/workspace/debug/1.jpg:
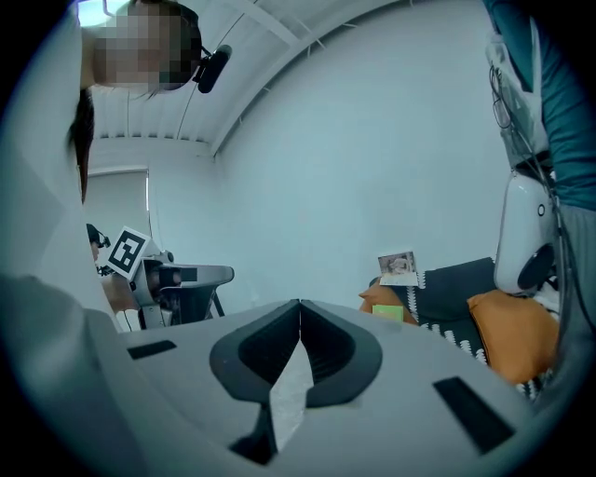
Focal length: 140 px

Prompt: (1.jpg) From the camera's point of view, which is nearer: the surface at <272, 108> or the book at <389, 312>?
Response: Closer: the book at <389, 312>

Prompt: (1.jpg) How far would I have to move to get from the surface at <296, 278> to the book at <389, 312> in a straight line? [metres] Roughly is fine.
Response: ~0.9 metres

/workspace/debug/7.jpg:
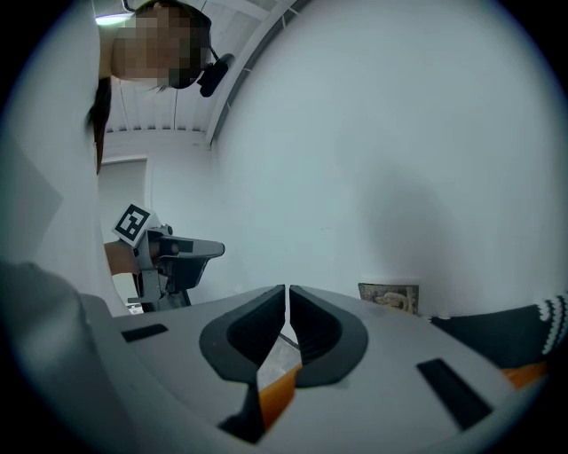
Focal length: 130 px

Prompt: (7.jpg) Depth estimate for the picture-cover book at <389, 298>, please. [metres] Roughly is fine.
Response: 0.4 metres, roughly.

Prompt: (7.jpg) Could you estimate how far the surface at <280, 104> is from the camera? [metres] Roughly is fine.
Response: Depth: 0.7 metres.

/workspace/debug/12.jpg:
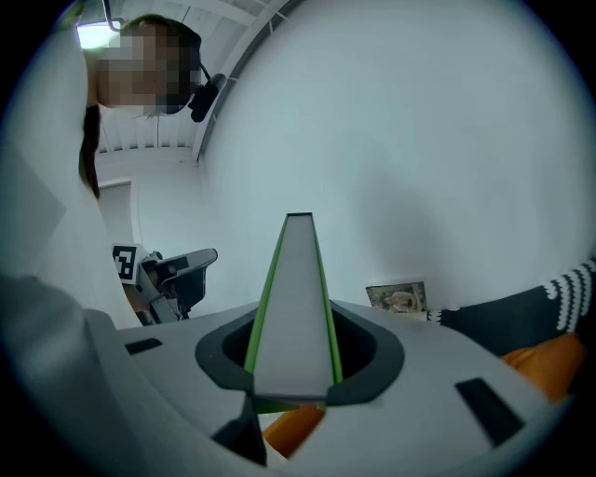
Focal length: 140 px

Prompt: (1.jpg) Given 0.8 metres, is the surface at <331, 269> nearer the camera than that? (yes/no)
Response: No

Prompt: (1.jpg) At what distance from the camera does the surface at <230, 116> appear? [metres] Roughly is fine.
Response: The surface at <230, 116> sits about 1.3 metres away.

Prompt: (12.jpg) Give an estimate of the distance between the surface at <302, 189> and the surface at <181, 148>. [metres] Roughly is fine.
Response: I get 2.3 metres.

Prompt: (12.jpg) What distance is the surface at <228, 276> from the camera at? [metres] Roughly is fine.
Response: Approximately 1.7 metres.

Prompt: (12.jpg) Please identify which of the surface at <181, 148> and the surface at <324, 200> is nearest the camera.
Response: The surface at <324, 200> is in front.

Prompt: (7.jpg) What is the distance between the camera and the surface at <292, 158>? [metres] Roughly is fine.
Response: It's about 0.7 metres away.

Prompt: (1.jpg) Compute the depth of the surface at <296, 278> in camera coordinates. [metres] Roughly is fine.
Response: About 1.3 metres from the camera.

